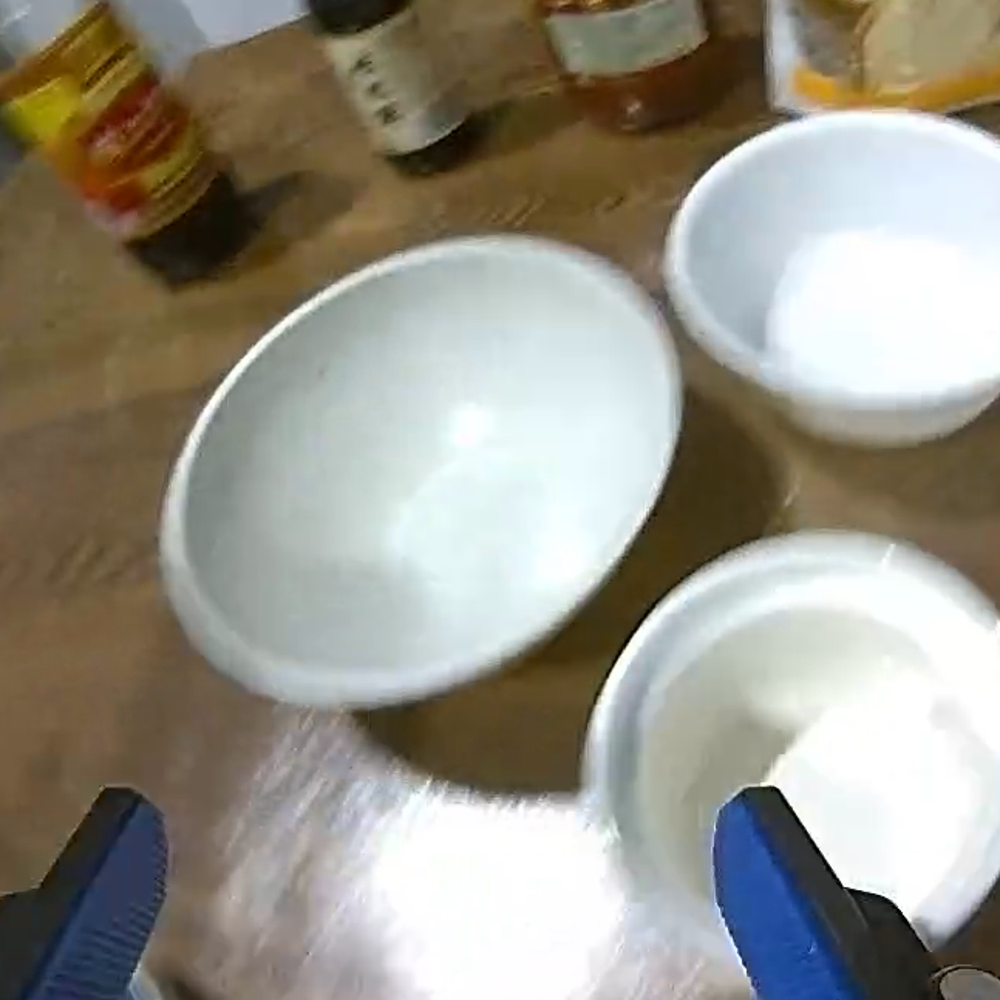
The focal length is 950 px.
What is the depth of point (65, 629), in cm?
33.7
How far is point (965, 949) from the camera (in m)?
0.18
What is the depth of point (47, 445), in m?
0.40
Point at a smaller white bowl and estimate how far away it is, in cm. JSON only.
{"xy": [935, 257], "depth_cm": 25.7}
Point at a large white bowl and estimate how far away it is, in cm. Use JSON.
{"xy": [421, 473], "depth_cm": 29.3}
